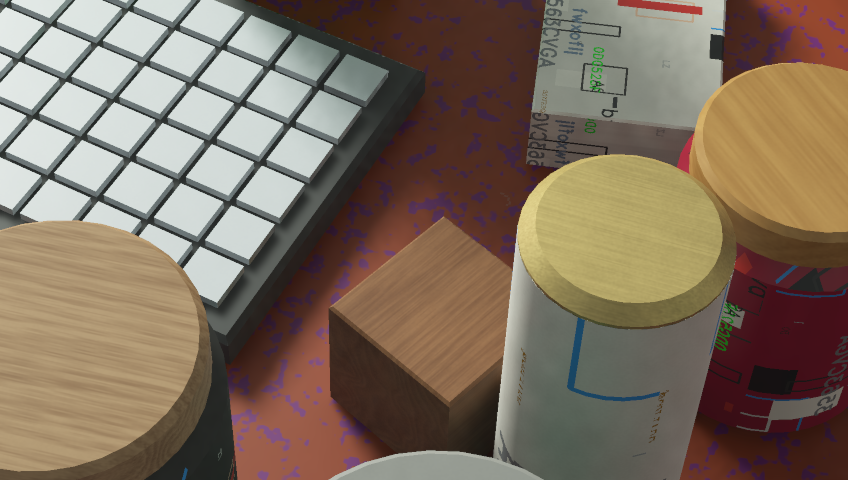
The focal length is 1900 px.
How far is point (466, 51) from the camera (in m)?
0.68
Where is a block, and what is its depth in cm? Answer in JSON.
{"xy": [425, 345], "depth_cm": 53.8}
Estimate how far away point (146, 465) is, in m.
0.41
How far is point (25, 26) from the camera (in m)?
0.65
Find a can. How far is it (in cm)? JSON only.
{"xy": [611, 320], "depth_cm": 44.3}
